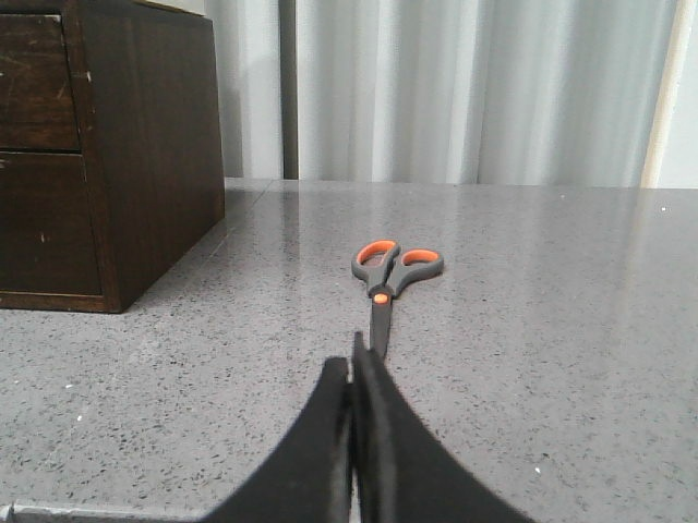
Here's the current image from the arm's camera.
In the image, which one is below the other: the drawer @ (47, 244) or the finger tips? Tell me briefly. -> In the image, the finger tips are below the drawer @ (47, 244).
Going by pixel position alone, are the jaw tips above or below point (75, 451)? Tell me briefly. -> In the frame, the jaw tips are above point (75, 451).
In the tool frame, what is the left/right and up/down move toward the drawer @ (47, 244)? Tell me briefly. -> You'd move 20.5 cm left and 5.4 cm down.
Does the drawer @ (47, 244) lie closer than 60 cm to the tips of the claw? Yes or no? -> yes
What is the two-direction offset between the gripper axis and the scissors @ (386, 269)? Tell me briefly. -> Move 2.9 cm right and 10.4 cm down.
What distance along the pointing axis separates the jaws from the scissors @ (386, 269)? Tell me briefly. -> The scissors @ (386, 269): 31.9 cm.
